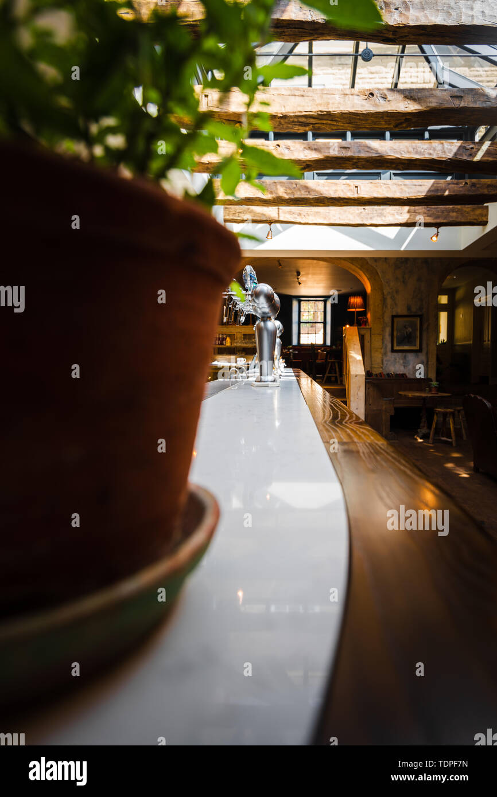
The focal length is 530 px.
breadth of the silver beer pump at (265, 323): 0.13 metres
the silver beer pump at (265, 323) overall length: 0.40 metres
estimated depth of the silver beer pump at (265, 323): 1.68 metres
